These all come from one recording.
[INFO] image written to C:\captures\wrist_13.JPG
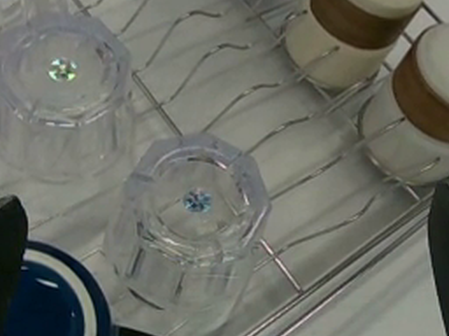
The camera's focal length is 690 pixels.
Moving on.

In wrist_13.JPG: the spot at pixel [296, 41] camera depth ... 46 centimetres
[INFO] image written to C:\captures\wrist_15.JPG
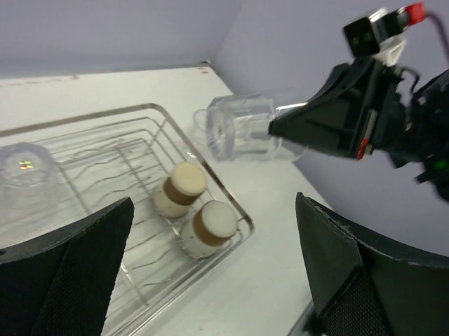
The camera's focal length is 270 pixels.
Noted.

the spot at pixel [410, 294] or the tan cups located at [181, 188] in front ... The spot at pixel [410, 294]
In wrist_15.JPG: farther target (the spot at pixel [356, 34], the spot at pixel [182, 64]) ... The spot at pixel [182, 64]
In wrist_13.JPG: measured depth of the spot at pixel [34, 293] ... 28 centimetres
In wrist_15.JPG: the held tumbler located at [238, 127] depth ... 26 centimetres
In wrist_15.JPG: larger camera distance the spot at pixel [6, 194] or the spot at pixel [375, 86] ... The spot at pixel [6, 194]
